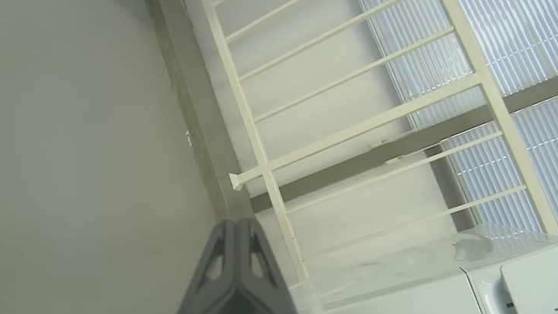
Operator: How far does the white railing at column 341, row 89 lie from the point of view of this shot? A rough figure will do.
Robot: 1.23 meters
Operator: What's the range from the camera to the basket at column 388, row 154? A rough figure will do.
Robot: no basket in this image
